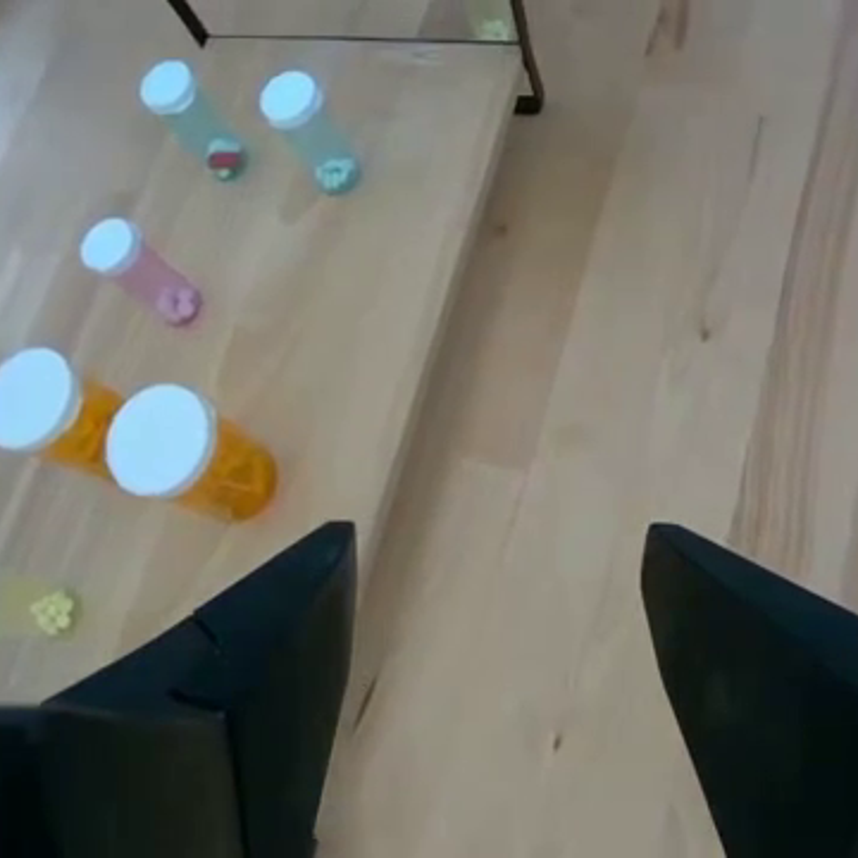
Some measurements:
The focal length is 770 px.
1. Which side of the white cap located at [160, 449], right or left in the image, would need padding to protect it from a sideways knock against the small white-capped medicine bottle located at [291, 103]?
Right.
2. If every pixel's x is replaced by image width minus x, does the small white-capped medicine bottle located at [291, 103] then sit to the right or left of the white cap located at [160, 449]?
Left.
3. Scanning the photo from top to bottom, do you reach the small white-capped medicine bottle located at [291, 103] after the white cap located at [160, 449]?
No.
